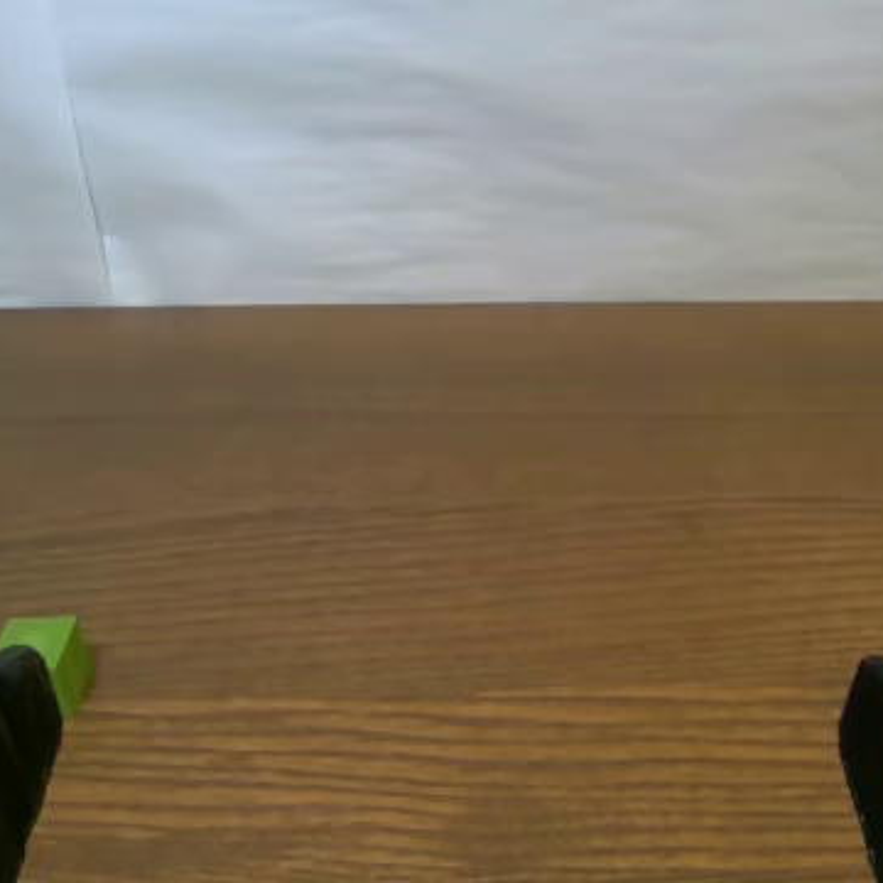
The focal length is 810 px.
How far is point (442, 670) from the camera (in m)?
0.32
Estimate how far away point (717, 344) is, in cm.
57.3
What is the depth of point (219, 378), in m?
0.53
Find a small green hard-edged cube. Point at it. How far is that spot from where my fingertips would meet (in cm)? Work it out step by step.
Where the fingertips would meet: at (447, 696), depth ≈ 9.9 cm
Small green hard-edged cube: at (64, 646), depth ≈ 29.7 cm
Ahead = object depth − fingertip depth = 29.7 − 9.9 = 19.8 cm
Right of the fingertips ≈ -14.2 cm
Down from the fingertips ≈ 4.3 cm
Total distance = √(ahead² + right² + down²) = √(19.8² + (-14.2)² + 4.3²) = 24.7 cm
